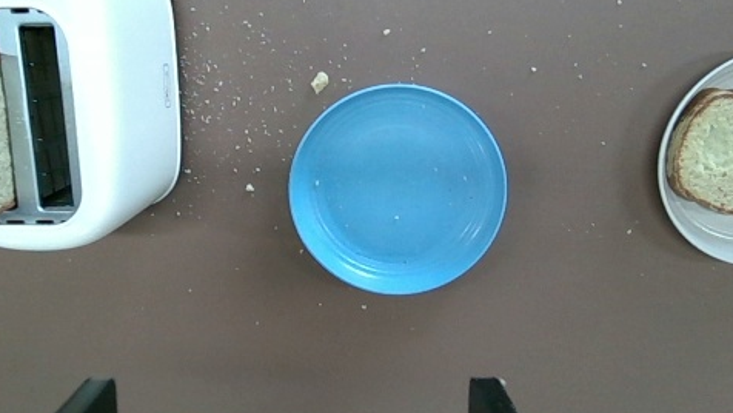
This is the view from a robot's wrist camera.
[request] Within the frame, could more equal-width items be lined up side by side to the right of the white toaster than to its left?
[reply] yes
[request] Which of the image's two halves, left or right, should you print if you want the white toaster out of the print?
[reply] right
